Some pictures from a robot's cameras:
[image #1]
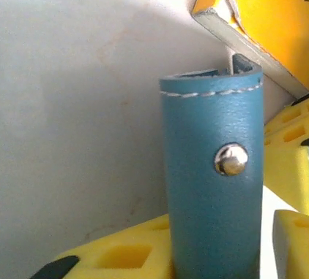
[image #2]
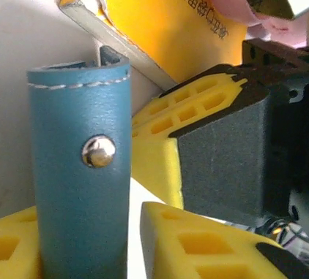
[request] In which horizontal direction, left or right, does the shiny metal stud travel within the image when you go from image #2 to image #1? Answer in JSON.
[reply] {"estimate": "right"}
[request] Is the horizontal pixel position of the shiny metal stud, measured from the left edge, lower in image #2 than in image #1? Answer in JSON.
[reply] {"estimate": "yes"}
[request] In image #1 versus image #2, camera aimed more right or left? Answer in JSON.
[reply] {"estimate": "left"}
